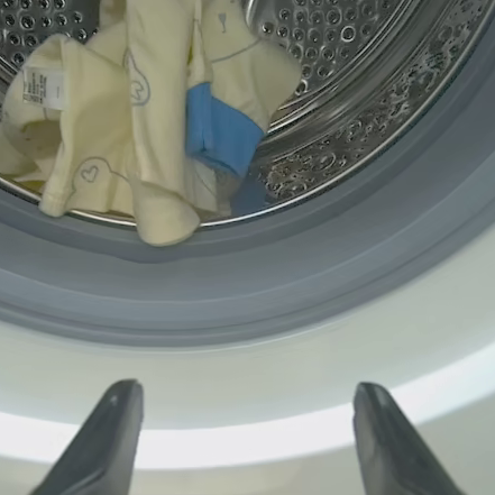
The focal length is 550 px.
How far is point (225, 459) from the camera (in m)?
0.307
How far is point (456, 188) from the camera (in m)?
0.214
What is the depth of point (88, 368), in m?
0.275
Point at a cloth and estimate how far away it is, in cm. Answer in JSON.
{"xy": [140, 106], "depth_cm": 25.5}
